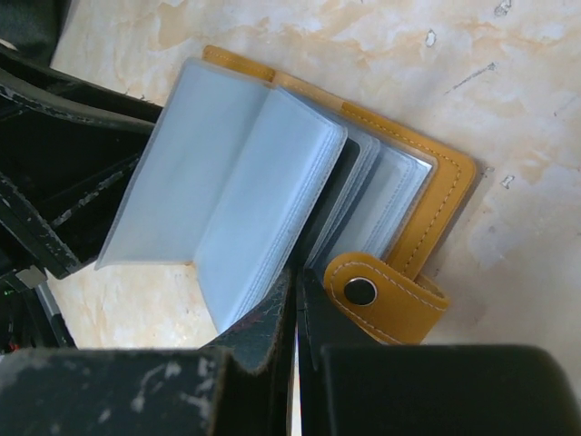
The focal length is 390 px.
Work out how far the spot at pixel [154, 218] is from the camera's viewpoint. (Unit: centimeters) Approximately 16.2 cm.
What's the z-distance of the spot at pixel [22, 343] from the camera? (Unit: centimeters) The depth is 34.5 cm.
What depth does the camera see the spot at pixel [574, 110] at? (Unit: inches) Looks like 4.3 in.
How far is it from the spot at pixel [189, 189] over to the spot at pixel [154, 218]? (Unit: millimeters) ~18 mm
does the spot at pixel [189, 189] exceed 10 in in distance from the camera no
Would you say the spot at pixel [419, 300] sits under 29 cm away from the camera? yes
